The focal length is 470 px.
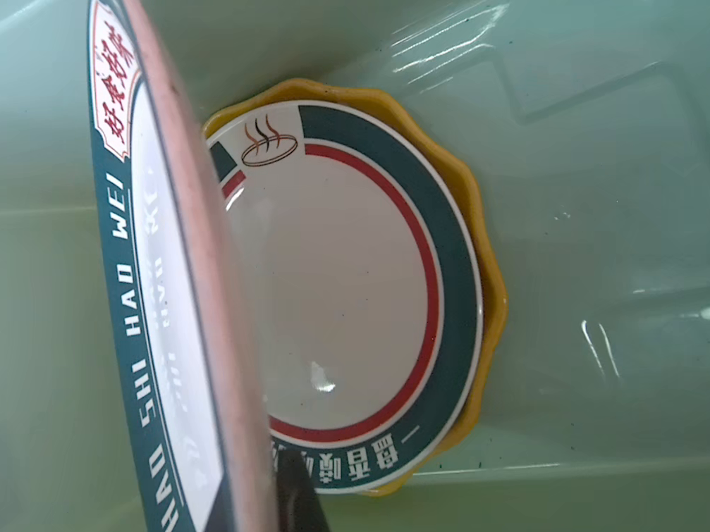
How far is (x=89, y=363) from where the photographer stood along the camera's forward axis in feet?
0.763

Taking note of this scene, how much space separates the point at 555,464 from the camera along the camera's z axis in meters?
0.239

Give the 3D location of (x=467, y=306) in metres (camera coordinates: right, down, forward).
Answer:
(0.044, 0.014, 0.214)

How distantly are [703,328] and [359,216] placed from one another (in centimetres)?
13.6

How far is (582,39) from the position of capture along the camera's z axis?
0.714 ft

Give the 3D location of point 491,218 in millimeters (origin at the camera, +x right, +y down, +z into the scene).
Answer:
(61, -22, 236)

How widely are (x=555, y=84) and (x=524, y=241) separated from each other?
66mm

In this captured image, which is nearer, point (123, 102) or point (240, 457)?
point (240, 457)

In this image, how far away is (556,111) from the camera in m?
0.223

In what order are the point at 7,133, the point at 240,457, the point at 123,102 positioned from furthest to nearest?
the point at 7,133 > the point at 123,102 > the point at 240,457

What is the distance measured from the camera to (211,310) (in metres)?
0.073

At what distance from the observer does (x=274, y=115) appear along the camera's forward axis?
0.217 metres

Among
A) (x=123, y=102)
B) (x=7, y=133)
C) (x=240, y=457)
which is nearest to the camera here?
(x=240, y=457)

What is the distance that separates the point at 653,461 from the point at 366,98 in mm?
183

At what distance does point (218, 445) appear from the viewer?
7.1 cm

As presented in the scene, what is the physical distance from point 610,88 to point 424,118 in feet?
0.248

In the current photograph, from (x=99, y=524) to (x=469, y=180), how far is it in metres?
0.231

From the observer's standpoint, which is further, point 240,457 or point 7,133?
point 7,133

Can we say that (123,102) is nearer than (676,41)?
Yes

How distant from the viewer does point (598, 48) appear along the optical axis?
216mm

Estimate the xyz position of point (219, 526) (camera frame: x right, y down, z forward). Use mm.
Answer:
(-21, 36, 72)

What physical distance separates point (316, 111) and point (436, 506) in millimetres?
186

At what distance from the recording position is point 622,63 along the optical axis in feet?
0.704
